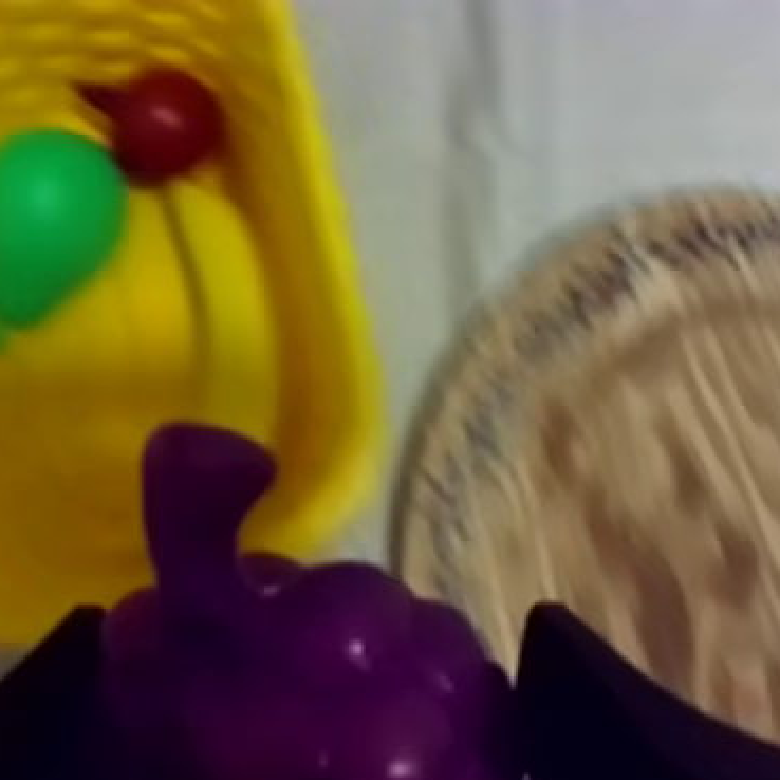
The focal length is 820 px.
Input: Tell me how far into the scene the yellow banana sits, measured from the camera. Report lengths in centimetres. Just the number.
Output: 35.4
Input: Teleop here, how wide is the small red fruit so I can set the jaws in centimetres? Just the number.
Output: 4.9
Input: Please give distance of the yellow banana at (199, 296) from the small red fruit at (165, 121). Report lengths in centimetres. Just the number.
Output: 7.9
Input: Find the real distance, not the image one, between the green pear at (43, 210) and the basket at (75, 466). Report lengths in centimetres. Just the number.
Output: 11.2
